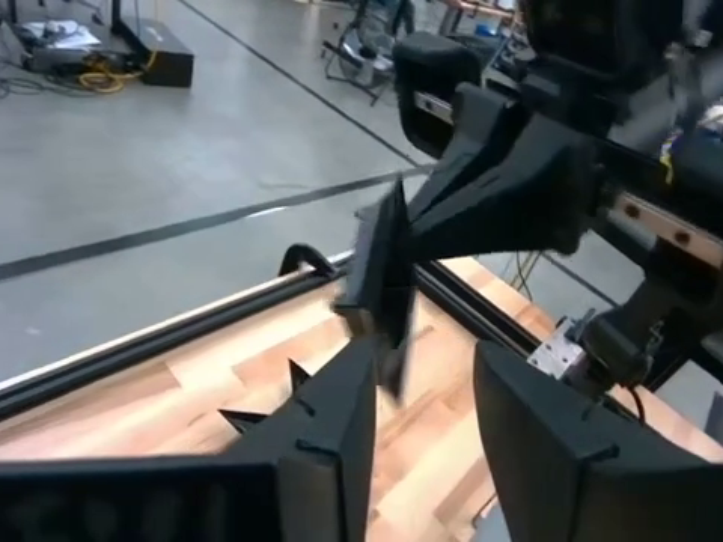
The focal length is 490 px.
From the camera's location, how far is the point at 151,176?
7.402 ft

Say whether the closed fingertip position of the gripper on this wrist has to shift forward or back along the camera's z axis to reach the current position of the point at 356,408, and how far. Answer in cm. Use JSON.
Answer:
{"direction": "back", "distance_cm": 3.6}

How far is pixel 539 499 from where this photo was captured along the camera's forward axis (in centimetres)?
7.1

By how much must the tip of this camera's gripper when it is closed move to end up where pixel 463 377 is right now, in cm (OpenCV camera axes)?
(12.3, 12.4, 54.7)

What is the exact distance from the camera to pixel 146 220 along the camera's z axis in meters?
2.02

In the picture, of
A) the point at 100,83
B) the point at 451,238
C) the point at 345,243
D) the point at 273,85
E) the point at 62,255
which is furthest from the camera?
the point at 273,85

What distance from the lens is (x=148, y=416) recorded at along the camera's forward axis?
0.49m

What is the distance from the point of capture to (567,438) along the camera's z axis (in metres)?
0.06

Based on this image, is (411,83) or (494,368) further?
(411,83)

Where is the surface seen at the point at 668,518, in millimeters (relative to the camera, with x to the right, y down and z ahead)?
(29, 23, 44)

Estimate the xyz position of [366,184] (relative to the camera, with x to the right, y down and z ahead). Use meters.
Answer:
(0.033, -0.494, 2.805)

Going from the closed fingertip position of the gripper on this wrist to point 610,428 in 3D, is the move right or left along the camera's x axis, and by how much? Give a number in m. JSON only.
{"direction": "right", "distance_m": 0.019}

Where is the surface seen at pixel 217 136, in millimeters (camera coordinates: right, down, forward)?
(-783, -736, 2712)

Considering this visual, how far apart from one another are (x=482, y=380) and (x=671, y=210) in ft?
0.41

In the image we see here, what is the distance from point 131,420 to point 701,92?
512 millimetres

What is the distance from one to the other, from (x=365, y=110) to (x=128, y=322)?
2597 millimetres

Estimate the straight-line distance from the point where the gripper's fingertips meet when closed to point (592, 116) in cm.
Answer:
13.8

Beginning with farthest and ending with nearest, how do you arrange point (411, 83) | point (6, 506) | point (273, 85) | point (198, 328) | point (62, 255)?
point (273, 85)
point (62, 255)
point (198, 328)
point (411, 83)
point (6, 506)

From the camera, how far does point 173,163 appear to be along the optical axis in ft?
7.85

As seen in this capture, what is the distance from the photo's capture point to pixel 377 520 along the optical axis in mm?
469

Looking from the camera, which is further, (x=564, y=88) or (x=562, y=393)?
(x=564, y=88)

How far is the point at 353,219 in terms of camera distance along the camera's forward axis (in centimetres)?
247.7

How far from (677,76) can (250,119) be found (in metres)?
3.01

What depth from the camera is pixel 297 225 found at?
7.519ft

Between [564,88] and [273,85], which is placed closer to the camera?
[564,88]

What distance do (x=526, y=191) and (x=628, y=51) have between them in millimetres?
61

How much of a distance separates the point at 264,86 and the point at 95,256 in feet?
6.73
